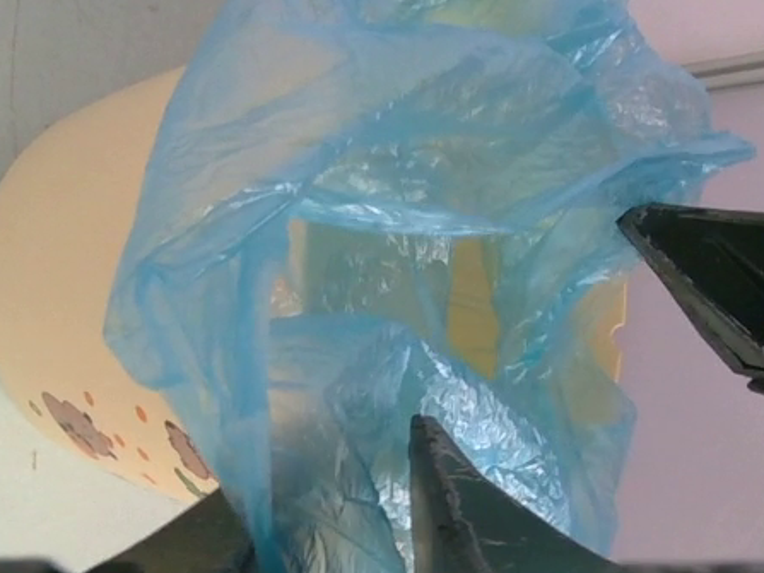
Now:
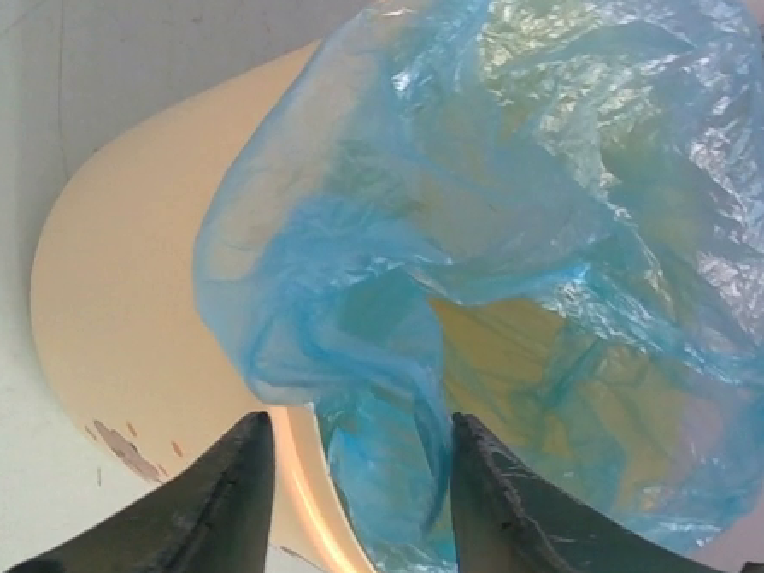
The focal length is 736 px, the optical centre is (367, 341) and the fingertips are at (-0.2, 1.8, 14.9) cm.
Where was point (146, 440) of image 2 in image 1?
[103, 409]
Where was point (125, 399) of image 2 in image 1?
[83, 365]
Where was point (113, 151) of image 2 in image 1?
[72, 124]
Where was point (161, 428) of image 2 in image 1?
[124, 394]
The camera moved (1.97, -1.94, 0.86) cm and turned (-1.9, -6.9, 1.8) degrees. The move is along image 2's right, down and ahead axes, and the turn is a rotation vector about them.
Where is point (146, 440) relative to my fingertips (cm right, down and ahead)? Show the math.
Match in image 1: (103, 409)
Lens distortion: small
Corrected for the turn = (103, 409) rotated by (1.9, 6.9, -1.8) degrees = (202, 389)
Shift in x = 202 - 146 = 56 px
Pixels from centre = 202 - 367 = -165 px
Depth = (focal length · move right - pixels from centre · move ahead) / shift = (736 · 1.97 - (-165) · 0.86) / 56 = (1449.92 - (-141.9)) / 56 = 1591.82 / 56 = 28.4 cm
Right of the camera = (x - centre x) · depth / focal length = (146 - 367) · 28.4 / 736 = -8.5 cm
Down from the camera = (y - centre y) · depth / focal length = (440 - 341) · 28.4 / 736 = 3.8 cm
From the fingertips = (right, down, depth) - fingertips = (-8.5, 3.8, 28.4) - (-0.2, 1.8, 14.9) = (-8.3, 2.0, 13.5) cm
Between the fingers? no
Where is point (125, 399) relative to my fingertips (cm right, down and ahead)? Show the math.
Match in image 1: (83, 365)
Lens distortion: small
Corrected for the turn = (83, 365) rotated by (1.9, 6.9, -1.8) degrees = (181, 347)
Shift in x = 181 - 125 = 56 px
Pixels from centre = 181 - 367 = -186 px
Depth = (focal length · move right - pixels from centre · move ahead) / shift = (736 · 1.97 - (-186) · 0.86) / 56 = (1449.92 - (-159.96)) / 56 = 1609.88 / 56 = 28.7 cm
Right of the camera = (x - centre x) · depth / focal length = (125 - 367) · 28.7 / 736 = -9.4 cm
Down from the camera = (y - centre y) · depth / focal length = (399 - 341) · 28.7 / 736 = 2.3 cm
From the fingertips = (right, down, depth) - fingertips = (-9.4, 2.3, 28.7) - (-0.2, 1.8, 14.9) = (-9.2, 0.5, 13.8) cm
Between the fingers? no
